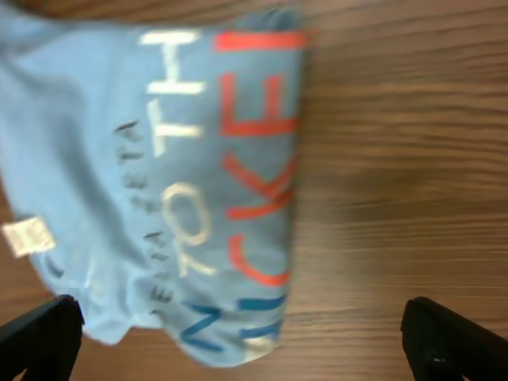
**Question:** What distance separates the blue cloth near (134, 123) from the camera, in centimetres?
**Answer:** 19.5 centimetres.

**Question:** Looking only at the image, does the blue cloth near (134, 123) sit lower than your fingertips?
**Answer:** No.

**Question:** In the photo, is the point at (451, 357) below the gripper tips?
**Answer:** Yes.

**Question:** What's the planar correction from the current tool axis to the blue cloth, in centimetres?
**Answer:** 6.1 centimetres left and 2.4 centimetres up.

